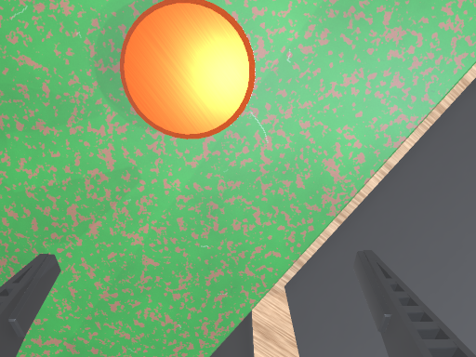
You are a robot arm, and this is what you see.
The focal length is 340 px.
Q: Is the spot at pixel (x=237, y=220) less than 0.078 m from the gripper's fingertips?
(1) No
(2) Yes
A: (1) No
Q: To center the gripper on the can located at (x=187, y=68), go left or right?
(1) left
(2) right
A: (1) left
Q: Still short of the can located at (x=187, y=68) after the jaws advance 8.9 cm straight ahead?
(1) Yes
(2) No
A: (1) Yes
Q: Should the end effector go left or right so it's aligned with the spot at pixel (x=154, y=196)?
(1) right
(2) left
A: (2) left
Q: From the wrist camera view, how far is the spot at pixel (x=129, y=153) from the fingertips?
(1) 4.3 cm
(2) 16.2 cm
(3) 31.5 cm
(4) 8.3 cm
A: (2) 16.2 cm
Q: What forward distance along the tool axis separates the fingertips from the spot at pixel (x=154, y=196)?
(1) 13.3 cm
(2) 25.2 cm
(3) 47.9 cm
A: (1) 13.3 cm
